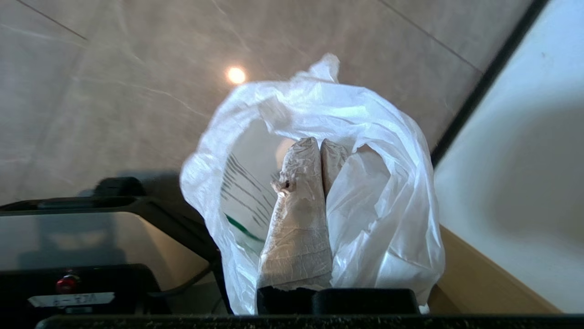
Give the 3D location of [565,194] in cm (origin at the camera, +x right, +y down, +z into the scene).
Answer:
(39.4, 4.2, 41.7)

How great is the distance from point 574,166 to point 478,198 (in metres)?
0.153

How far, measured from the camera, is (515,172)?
1.674ft

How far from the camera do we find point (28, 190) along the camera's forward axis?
70.1 cm

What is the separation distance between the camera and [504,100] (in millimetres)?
633

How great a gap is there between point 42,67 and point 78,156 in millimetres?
208

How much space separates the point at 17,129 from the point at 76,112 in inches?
5.53

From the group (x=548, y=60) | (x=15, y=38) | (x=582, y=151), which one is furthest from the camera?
(x=15, y=38)

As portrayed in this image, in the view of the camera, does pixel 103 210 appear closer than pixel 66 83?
Yes

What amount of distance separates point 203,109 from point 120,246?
0.345 meters

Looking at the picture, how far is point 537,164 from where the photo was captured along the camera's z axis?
1.570ft

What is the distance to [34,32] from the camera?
643 millimetres

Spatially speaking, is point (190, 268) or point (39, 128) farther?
point (39, 128)

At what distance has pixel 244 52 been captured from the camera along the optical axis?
2.212 feet

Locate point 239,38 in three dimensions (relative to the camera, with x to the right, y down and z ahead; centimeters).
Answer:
(-11.6, -28.7, 66.8)

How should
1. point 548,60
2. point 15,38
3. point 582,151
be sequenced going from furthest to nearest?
point 15,38, point 548,60, point 582,151

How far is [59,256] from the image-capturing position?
18.65 inches

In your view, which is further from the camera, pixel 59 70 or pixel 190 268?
pixel 59 70

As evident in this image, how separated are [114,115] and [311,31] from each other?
0.494 metres

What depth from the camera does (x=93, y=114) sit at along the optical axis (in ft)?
2.229

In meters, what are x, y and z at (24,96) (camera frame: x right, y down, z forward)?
(-0.601, -0.155, 0.664)

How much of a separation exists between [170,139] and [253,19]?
1.105ft

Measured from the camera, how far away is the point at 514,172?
1.674 ft
